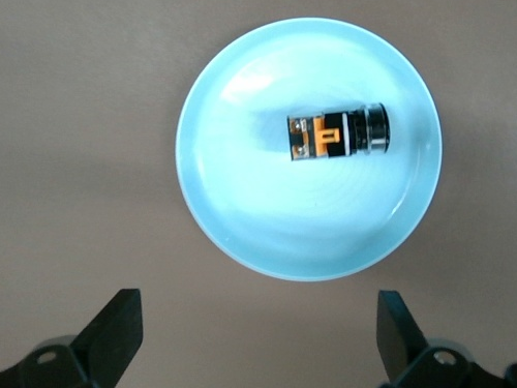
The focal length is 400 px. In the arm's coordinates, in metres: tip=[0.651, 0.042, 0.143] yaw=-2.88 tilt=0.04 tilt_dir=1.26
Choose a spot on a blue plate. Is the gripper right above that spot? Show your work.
Blue plate: at (219, 208)
Where the gripper would land: (275, 220)
Offset right in the image ≈ -0.041 m
Offset up in the image ≈ 0.011 m
Image right, in the arm's axes = (cos(yaw), sin(yaw)) = (cos(-2.88), sin(-2.88)) = (-0.966, -0.259)
Image up, in the arm's axes = (-sin(yaw), cos(yaw)) = (0.259, -0.966)
Move = offset right × image right + offset up × image up = -0.041 × (-0.966, -0.259) + 0.011 × (0.259, -0.966) = (0.042, 0.000) m
New position = tip + move = (0.651, 0.042) + (0.042, 0.000) = (0.693, 0.042) m
Distance to move = √(0.042² + 0.000²) = 0.042 m
Lined up (within 0.02 m)? 0.042 ≥ 0.02, so no
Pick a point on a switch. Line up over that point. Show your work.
Switch: at (340, 132)
Where the gripper would land: (275, 220)
Offset right in the image ≈ 0.045 m
Offset up in the image ≈ 0.068 m
Image right, in the arm's axes = (cos(yaw), sin(yaw)) = (cos(-2.88), sin(-2.88)) = (-0.966, -0.259)
Image up, in the arm's axes = (-sin(yaw), cos(yaw)) = (0.259, -0.966)
Move = offset right × image right + offset up × image up = 0.045 × (-0.966, -0.259) + 0.068 × (0.259, -0.966) = (-0.026, -0.077) m
New position = tip + move = (0.651, 0.042) + (-0.026, -0.077) = (0.625, -0.035) m
Distance to move = √((-0.026)² + (-0.077)²) = 0.081 m
Lined up before moving (within 0.02 m)? 0.081 ≥ 0.02, so no
